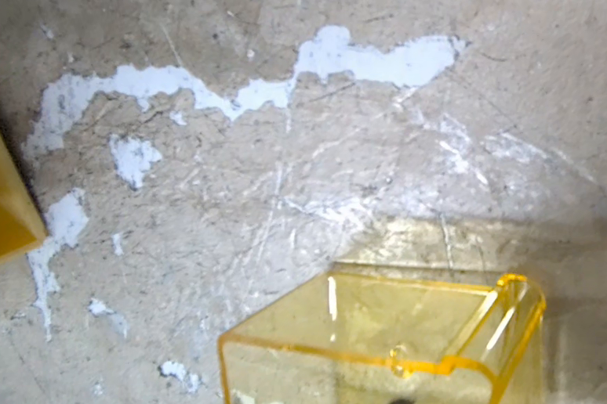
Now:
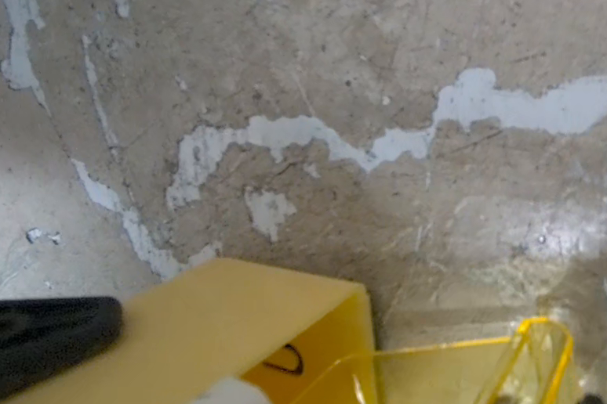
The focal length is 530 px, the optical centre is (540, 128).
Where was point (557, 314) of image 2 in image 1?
[403, 248]
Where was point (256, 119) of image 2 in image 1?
[124, 68]
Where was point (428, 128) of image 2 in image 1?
[289, 80]
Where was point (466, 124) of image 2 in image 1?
[323, 76]
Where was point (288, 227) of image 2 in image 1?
[152, 173]
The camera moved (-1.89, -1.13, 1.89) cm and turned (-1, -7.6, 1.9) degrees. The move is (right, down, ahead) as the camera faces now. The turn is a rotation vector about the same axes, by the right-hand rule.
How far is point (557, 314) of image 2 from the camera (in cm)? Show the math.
Same point in image 1: (403, 248)
Lens distortion: small, but non-square pixels can throw off triangulation
Depth by eye ≈ 11.1 cm
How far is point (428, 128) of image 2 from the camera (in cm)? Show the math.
Same point in image 1: (289, 80)
Lens distortion: small
With the camera's turn undone = (289, 80) rotated by (1, 7.6, -1.9) degrees = (369, 80)
Shift in x = 369 − 428 = -59 px
Pixels from centre = 369 − 540 = -171 px
Depth = (focal length × move right − pixels from centre × move ahead) / shift = (530 × (-1.89) − (-171) × 1.89) / (-59) = (-1001.7 − (-323.19)) / (-59) = -678.51 / (-59) = 11.5 cm
